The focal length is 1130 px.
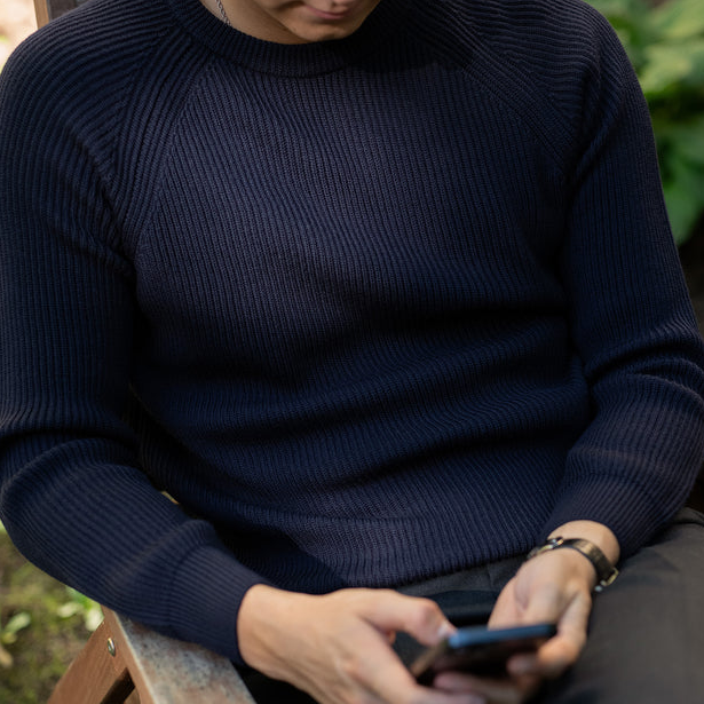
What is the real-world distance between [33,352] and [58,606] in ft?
5.11

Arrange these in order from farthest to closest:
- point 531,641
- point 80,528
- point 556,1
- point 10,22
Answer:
point 10,22 → point 556,1 → point 80,528 → point 531,641

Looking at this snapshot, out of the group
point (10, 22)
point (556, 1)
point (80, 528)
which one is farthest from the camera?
point (10, 22)

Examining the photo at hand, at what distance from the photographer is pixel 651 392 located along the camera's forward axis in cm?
159

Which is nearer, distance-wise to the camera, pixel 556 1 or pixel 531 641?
pixel 531 641

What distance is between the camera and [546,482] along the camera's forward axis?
1570mm

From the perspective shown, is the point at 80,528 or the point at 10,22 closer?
the point at 80,528

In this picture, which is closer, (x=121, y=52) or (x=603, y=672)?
(x=603, y=672)

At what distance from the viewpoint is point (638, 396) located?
159cm

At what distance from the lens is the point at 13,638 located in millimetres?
2723

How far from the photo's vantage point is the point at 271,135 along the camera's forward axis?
1.51 m

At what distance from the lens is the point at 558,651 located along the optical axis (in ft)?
4.06

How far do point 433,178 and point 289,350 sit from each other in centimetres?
31

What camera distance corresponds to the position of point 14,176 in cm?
145

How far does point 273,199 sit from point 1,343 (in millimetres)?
401

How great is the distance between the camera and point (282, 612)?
1268 mm

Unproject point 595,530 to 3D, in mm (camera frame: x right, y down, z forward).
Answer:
(310, 227, 1439)

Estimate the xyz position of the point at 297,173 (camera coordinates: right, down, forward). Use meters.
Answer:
(-0.07, -0.24, 1.51)

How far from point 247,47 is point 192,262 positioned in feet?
1.00

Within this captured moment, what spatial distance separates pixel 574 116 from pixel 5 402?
2.85 ft

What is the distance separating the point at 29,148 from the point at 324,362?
0.48m

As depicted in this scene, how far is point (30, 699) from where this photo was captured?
2.55 metres

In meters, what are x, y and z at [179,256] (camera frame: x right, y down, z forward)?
(-0.23, -0.12, 1.48)
